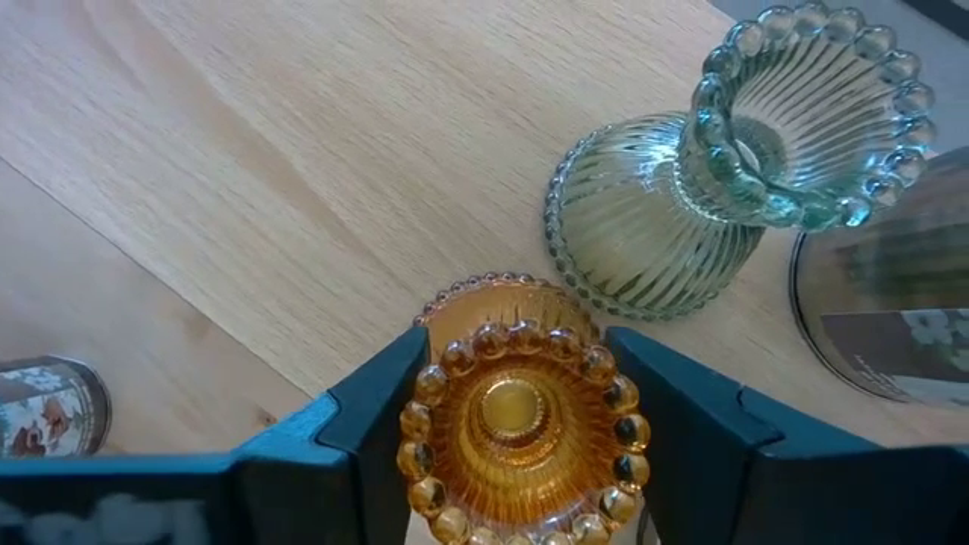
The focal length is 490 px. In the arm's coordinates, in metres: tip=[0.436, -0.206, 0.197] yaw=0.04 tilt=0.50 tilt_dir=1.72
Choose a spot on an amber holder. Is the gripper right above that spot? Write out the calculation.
Amber holder: at (524, 432)
Where the gripper would land: (528, 353)
Offset right in the image ≈ -0.002 m
Offset up in the image ≈ -0.012 m
Image right, in the arm's axes = (cos(yaw), sin(yaw)) = (cos(0.04), sin(0.04)) = (0.999, 0.040)
Image up, in the arm's axes = (-sin(yaw), cos(yaw)) = (-0.040, 0.999)
Move = offset right × image right + offset up × image up = -0.002 × (0.999, 0.040) + (-0.012) × (-0.040, 0.999) = (-0.002, -0.012) m
Target = tip + move = (0.436, -0.206) + (-0.002, -0.012) = (0.434, -0.218) m
Distance to move = √((-0.002)² + (-0.012)²) = 0.012 m
Lined up (within 0.02 m)? 0.012 < 0.02, so yes
